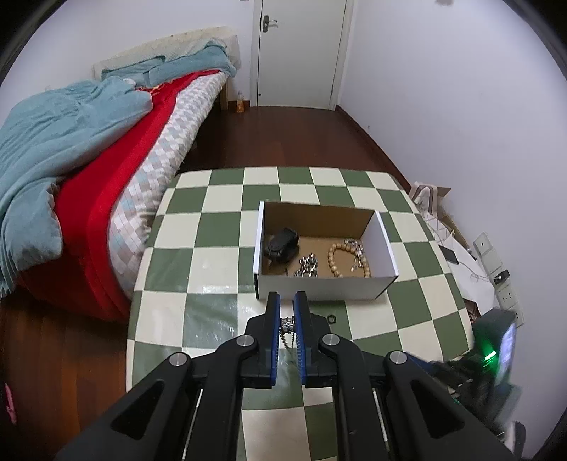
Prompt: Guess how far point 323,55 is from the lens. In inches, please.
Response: 60.7 inches.

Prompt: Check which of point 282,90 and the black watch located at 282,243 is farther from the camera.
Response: Point 282,90.

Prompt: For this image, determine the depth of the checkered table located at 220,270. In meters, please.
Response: 0.310 meters.

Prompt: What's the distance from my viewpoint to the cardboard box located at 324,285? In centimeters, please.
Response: 25.5 centimeters.

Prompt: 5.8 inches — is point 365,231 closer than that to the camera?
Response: No.

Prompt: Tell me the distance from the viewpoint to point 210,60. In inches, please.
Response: 48.9 inches.

